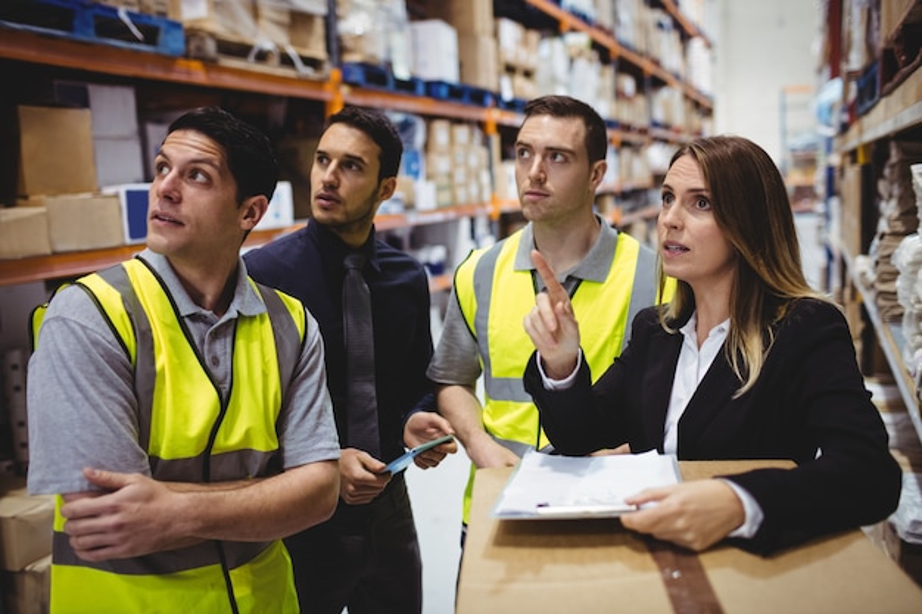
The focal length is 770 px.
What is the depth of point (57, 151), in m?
2.508
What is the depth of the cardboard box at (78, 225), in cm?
249.6
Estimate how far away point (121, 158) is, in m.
2.953
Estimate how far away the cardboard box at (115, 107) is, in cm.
295.1
